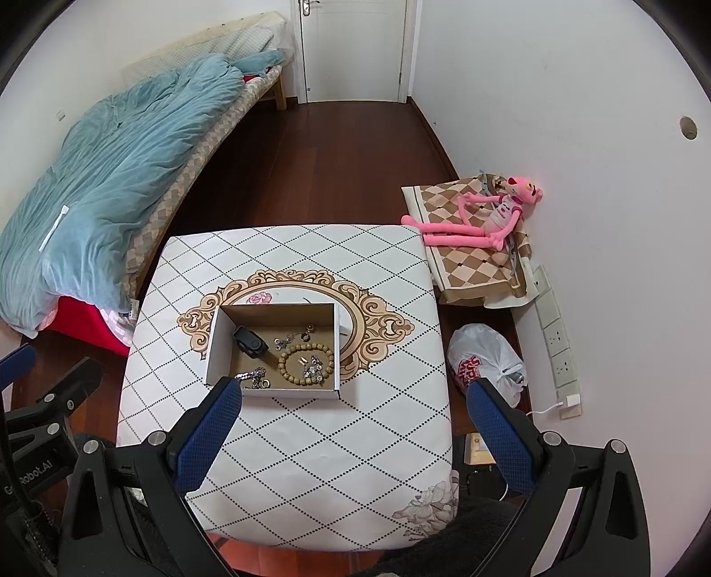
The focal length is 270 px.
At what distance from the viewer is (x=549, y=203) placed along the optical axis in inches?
23.11

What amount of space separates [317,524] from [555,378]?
0.68m

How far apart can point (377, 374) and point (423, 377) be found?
6.8cm

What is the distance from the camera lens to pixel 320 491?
1.010 ft

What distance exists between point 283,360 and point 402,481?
0.810ft

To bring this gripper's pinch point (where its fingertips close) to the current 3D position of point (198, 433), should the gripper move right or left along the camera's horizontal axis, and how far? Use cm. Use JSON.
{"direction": "left", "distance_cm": 5.2}

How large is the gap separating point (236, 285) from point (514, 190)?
0.76 metres

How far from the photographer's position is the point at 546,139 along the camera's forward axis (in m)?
0.53

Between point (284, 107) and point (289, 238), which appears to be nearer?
point (289, 238)

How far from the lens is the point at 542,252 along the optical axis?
2.137ft

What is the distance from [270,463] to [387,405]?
189 mm

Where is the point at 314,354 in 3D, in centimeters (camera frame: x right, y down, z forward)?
(-5.9, 7.9, 40.5)

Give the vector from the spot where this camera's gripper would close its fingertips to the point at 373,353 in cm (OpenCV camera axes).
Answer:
(2.9, 4.1, 28.0)

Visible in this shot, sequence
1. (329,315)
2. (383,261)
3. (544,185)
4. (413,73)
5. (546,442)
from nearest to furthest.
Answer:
1. (546,442)
2. (329,315)
3. (383,261)
4. (544,185)
5. (413,73)

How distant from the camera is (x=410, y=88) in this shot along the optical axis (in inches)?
69.54

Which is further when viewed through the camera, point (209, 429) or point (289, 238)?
point (289, 238)

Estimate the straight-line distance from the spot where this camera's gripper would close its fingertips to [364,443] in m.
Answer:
0.27

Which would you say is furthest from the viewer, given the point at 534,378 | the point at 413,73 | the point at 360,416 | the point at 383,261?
the point at 413,73

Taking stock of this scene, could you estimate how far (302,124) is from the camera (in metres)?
1.66

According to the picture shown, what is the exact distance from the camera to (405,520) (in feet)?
0.94

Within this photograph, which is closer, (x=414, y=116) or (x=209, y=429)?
(x=209, y=429)

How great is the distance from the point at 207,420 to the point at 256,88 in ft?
5.50

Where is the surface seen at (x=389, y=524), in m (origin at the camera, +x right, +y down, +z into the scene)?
(0.049, 0.306, 0.282)

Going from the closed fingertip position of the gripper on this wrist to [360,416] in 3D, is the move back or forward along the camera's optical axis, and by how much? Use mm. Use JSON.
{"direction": "forward", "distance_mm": 233}

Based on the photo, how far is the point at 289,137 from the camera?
155.0 centimetres

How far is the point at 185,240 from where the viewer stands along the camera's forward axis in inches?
20.60

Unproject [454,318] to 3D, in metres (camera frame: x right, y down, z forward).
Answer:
(0.343, 0.056, 0.893)
